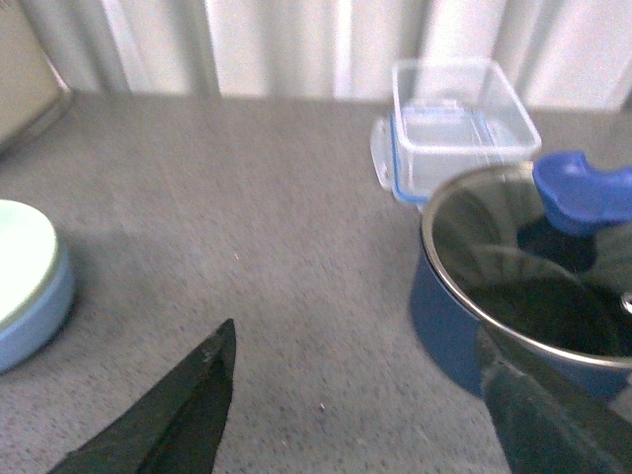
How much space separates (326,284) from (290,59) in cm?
36.6

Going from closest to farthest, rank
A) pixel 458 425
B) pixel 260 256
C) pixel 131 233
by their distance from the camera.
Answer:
pixel 458 425 < pixel 260 256 < pixel 131 233

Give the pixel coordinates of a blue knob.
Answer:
[584,193]

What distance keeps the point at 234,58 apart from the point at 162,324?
407mm

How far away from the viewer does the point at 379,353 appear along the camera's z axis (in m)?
0.329

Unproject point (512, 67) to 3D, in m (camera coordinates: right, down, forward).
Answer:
(0.274, -0.244, 0.546)

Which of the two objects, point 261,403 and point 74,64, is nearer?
point 261,403

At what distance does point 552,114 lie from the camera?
1.866 ft

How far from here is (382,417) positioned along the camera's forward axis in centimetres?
28.5

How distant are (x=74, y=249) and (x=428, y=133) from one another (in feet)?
1.619

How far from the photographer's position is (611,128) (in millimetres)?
581

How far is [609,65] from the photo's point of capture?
51.9cm

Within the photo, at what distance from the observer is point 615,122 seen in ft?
1.887

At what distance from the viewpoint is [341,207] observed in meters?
0.504

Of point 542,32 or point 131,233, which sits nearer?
point 131,233

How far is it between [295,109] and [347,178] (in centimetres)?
15.1

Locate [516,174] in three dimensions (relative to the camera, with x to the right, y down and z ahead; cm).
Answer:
(16.4, -5.5, 32.0)

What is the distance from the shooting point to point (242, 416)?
28.8cm
